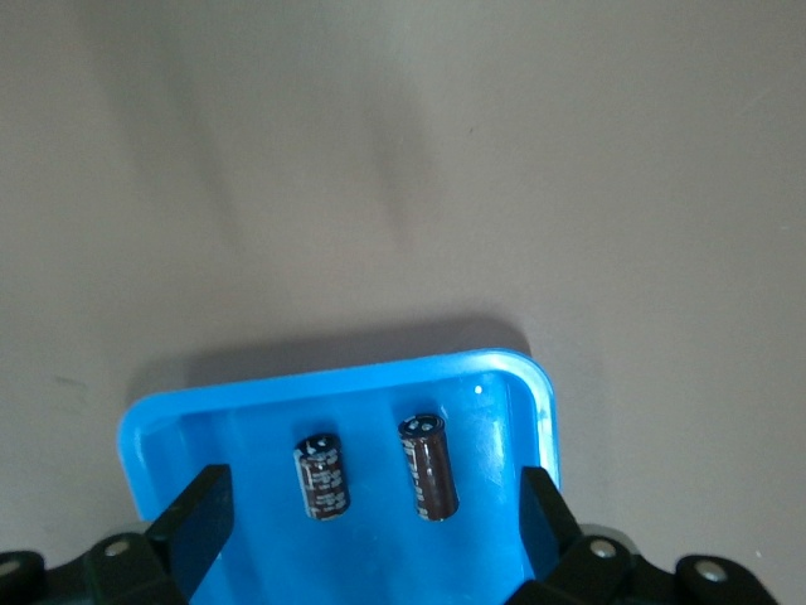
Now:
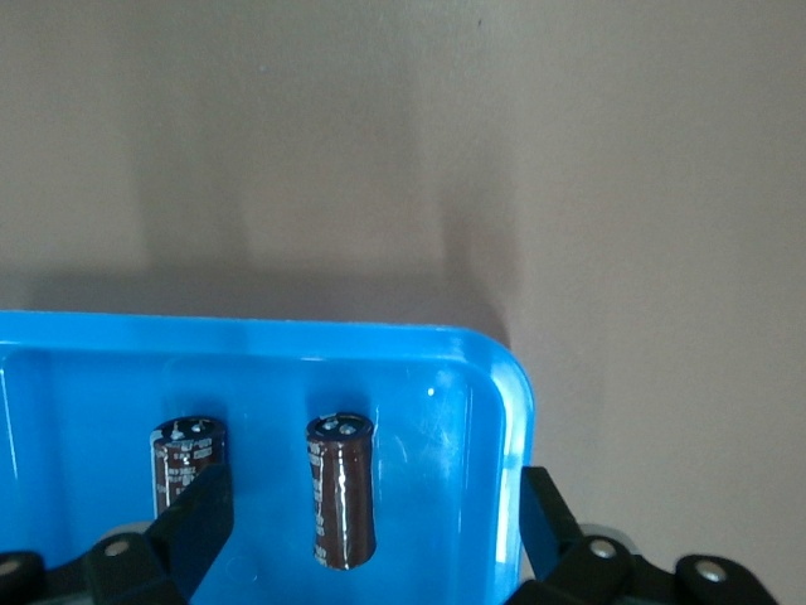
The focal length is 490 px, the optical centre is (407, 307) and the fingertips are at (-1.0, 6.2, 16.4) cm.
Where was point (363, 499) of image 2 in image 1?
[445, 472]
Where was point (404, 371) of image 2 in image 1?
[458, 380]
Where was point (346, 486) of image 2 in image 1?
[432, 465]
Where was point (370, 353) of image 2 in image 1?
[433, 375]
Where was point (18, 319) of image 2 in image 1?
[182, 395]
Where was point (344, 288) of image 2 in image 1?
[405, 333]
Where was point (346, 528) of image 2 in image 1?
[438, 493]
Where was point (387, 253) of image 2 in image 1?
[430, 303]
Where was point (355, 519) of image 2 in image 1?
[442, 486]
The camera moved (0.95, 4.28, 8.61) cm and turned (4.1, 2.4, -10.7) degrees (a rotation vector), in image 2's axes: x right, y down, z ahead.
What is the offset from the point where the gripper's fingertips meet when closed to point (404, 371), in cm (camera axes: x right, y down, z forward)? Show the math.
Same point in image 1: (458, 380)
Lens distortion: small
Corrected for the turn = (458, 380) rotated by (-4.1, -2.4, 10.7) degrees = (420, 422)
Disparity in y = 422 - 371 = 51 px
Pixels from centre = 422 - 307 = 115 px
Depth = (focal length * move down - pixels from centre * move ahead) / disparity = (490 * 4.28 - 115 * 8.61) / 51 = (2097.2 - 990.15) / 51 = 1107.05 / 51 = 21.7 cm
Right of the camera = (x - centre x) * depth / focal length = (404 - 407) * 21.7 / 490 = -0.1 cm
Down from the camera = (y - centre y) * depth / focal length = (371 - 307) * 21.7 / 490 = 2.8 cm
From the fingertips = (right, down, depth) - fingertips = (-0.1, 2.8, 21.7) - (-1.0, 6.2, 16.4) = (0.9, -3.4, 5.3) cm
Would the fingertips close on that exact spot? no
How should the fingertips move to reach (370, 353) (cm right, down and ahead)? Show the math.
Same point in image 1: (433, 375)
Lens distortion: small
Corrected for the turn = (433, 375) rotated by (-4.1, -2.4, 10.7) degrees = (396, 413)
Disparity in y = 413 - 353 = 60 px
Pixels from centre = 413 - 307 = 106 px
Depth = (focal length * move down - pixels from centre * move ahead) / disparity = (490 * 4.28 - 106 * 8.61) / 60 = (2097.2 - 912.66) / 60 = 1184.54 / 60 = 19.7 cm
Right of the camera = (x - centre x) * depth / focal length = (370 - 407) * 19.7 / 490 = -1.5 cm
Down from the camera = (y - centre y) * depth / focal length = (353 - 307) * 19.7 / 490 = 1.8 cm
From the fingertips = (right, down, depth) - fingertips = (-1.5, 1.8, 19.7) - (-1.0, 6.2, 16.4) = (-0.5, -4.4, 3.3) cm
Would the fingertips close on that exact spot? no
